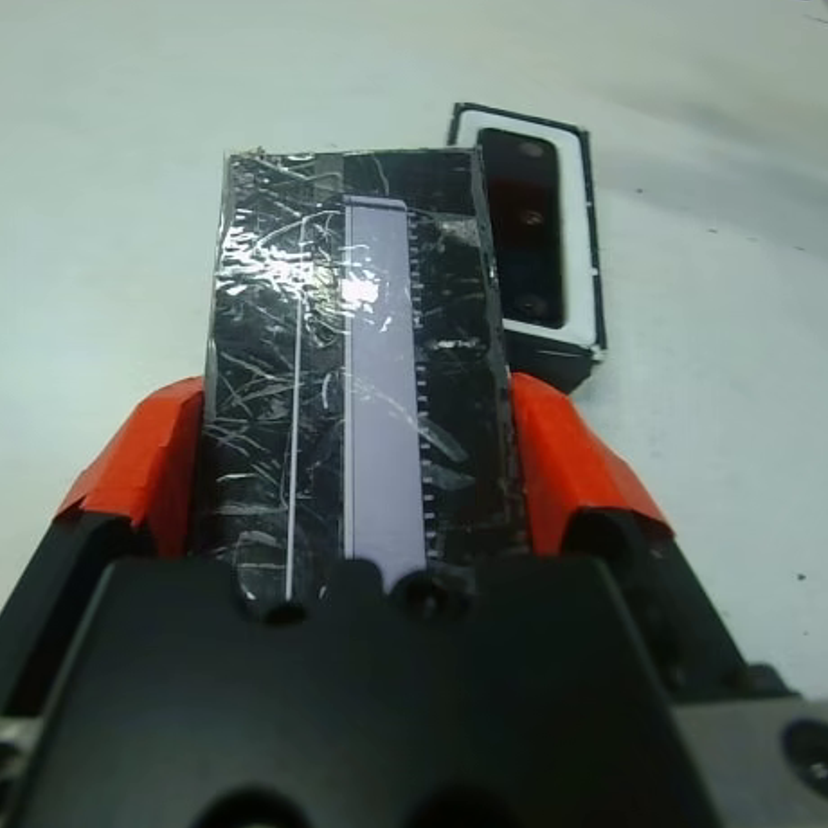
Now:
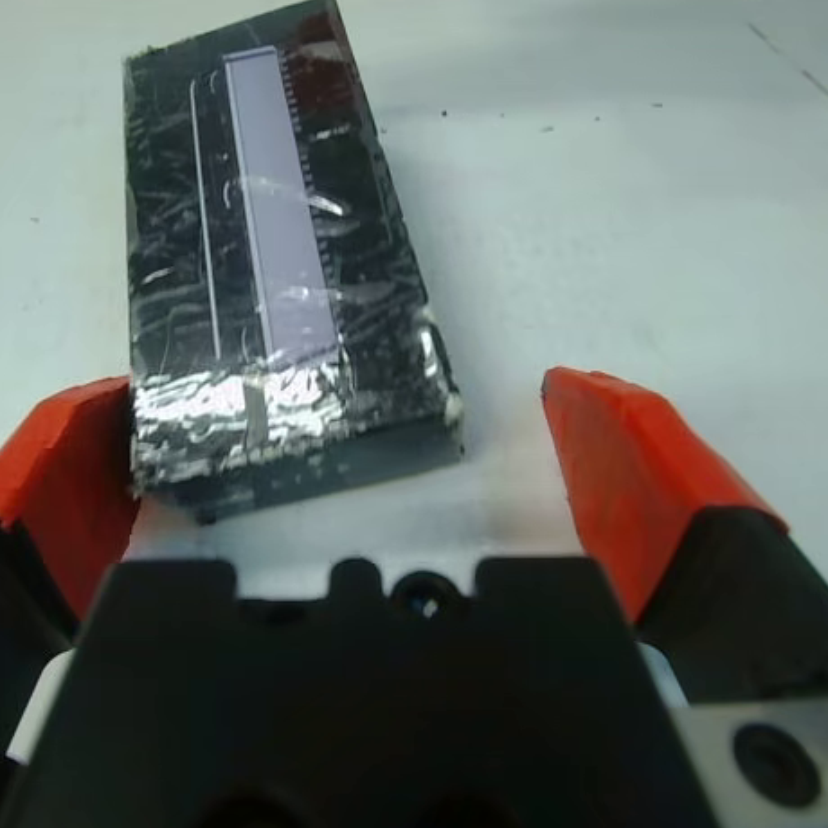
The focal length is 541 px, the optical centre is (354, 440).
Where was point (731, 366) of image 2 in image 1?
[791, 432]
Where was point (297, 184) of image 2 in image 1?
moved
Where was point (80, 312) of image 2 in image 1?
hidden
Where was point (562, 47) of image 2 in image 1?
[734, 185]
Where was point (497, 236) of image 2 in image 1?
[649, 288]
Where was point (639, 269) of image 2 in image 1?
[745, 348]
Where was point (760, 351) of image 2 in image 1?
[814, 432]
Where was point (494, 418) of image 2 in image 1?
[613, 398]
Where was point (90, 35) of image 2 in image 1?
[383, 41]
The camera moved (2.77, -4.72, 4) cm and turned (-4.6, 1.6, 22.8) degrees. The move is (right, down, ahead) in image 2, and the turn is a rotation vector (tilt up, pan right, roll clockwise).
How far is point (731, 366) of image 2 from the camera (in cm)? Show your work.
In image 1: (791, 432)
Lens distortion: small
Without the rotation = (791, 432) rotated by (4.6, -1.6, -22.8) degrees = (729, 225)
Shift in y = 225 - 366 = -141 px
Pixels from centre = 225 - 440 = -215 px
Depth = (focal length * move down - pixels from centre * move ahead) / shift = (541 * (-4.72) - (-215) * 4) / (-141) = (-2553.52 - (-860)) / (-141) = -1693.52 / (-141) = 12.0 cm
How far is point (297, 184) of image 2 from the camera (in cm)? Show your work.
In image 1: it moved, so can't triangulate
Estimated depth ≈ 11.8 cm
